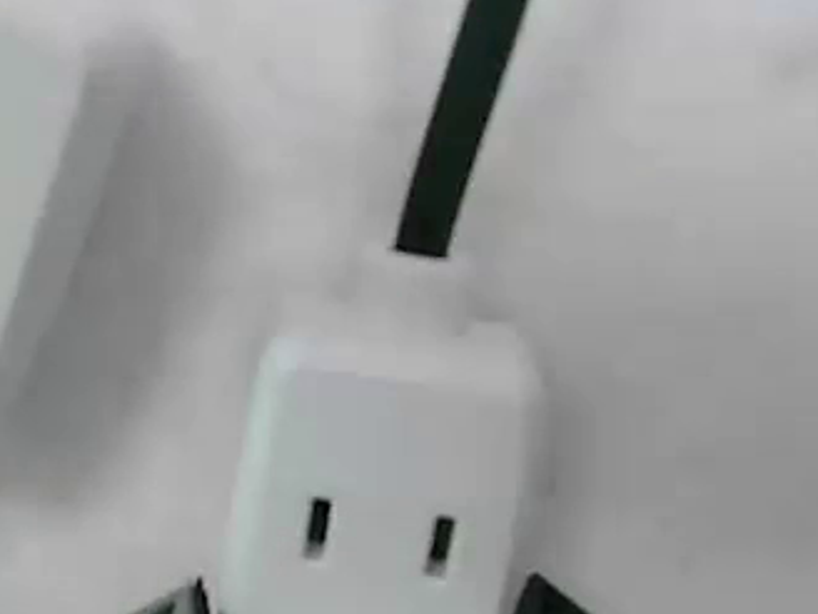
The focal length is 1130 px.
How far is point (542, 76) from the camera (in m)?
0.107
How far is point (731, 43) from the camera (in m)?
0.106
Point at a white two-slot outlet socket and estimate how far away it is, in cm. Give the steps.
Location: (375, 530)
Opposite edges: (234, 496), (526, 547)
Size in pixels = √((526 − 234)² + (547 − 496)²) = 296 px
Physical size ≈ 2.9 cm
Depth = focal length × physical size / size in pixels = 1130 × 2.9 / 296 = 11.1 cm
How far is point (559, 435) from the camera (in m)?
0.123
